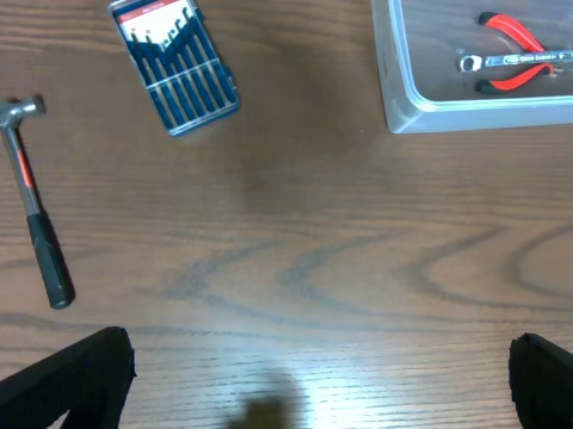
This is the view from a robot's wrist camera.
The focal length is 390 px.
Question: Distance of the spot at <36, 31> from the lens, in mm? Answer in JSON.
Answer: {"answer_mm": 369}

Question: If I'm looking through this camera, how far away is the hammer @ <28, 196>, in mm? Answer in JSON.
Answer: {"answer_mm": 347}

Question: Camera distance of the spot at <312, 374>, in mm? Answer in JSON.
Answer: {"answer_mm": 338}

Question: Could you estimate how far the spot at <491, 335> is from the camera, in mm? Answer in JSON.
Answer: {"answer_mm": 343}

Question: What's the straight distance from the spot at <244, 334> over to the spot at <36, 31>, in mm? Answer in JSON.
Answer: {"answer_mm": 330}

